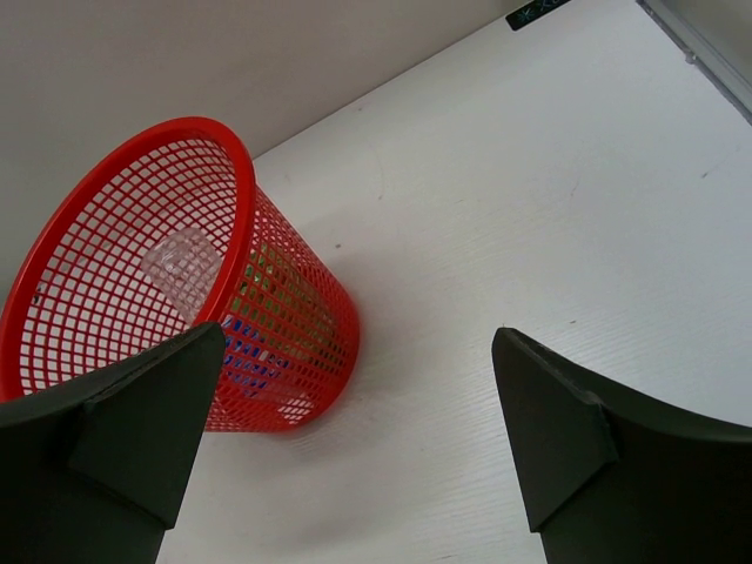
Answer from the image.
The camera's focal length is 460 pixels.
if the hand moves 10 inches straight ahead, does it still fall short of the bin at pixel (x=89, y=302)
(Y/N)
N
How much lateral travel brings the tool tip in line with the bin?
Close to 10.5 inches left.
